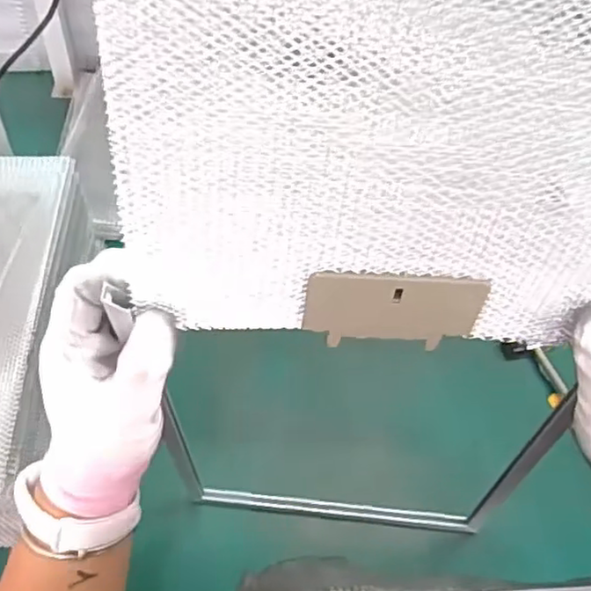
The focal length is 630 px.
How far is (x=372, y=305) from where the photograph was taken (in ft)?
1.000

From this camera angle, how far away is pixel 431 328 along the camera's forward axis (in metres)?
0.320

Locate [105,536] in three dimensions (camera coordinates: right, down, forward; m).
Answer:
(-0.106, 0.135, 0.349)

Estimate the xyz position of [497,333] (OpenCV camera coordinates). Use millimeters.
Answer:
(103, 20, 321)

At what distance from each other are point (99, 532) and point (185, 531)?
0.724 feet

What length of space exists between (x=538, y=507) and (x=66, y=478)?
419 mm

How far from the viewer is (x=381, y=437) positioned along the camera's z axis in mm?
647

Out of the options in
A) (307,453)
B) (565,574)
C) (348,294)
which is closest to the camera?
(348,294)

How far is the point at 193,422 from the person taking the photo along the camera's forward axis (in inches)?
24.12

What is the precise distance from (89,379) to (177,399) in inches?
12.25

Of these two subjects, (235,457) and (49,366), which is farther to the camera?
(235,457)

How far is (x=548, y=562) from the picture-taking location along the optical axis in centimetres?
55.4

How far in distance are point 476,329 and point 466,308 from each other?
0.019 m

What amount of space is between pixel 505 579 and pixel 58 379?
445 millimetres

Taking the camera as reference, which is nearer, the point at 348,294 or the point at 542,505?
the point at 348,294

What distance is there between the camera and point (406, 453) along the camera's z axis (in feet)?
2.120

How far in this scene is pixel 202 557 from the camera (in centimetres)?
54.6

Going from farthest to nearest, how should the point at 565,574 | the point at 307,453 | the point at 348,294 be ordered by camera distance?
1. the point at 307,453
2. the point at 565,574
3. the point at 348,294

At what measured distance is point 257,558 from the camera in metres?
0.547

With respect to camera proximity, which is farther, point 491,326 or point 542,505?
point 542,505

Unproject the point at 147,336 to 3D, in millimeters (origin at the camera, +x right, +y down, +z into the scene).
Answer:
(-70, 19, 295)

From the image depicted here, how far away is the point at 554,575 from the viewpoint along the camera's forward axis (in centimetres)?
55.3

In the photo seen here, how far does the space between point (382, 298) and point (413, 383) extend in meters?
0.390
